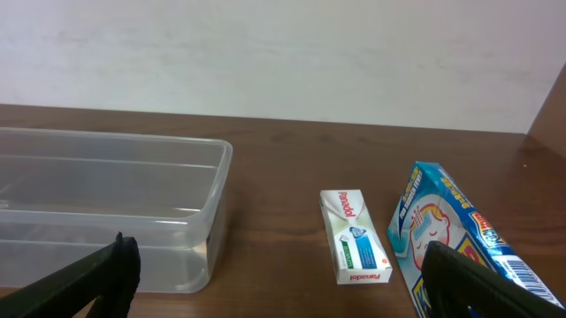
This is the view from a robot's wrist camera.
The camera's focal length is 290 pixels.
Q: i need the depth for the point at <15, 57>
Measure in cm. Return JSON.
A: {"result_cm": 55.9}
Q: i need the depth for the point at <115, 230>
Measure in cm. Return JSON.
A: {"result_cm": 21.4}
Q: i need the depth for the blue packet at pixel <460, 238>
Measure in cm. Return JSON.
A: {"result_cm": 22.1}
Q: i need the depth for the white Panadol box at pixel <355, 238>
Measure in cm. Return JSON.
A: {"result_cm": 29.5}
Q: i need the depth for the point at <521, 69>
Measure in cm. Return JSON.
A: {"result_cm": 55.8}
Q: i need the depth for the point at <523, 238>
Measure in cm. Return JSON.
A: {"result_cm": 34.7}
